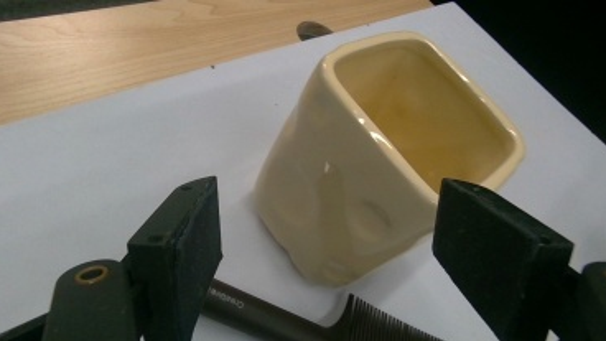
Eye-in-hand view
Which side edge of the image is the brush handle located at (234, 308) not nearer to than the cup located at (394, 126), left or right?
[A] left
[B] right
[B]
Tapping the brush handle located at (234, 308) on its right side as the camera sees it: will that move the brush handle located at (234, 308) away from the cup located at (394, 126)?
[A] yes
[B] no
[A]
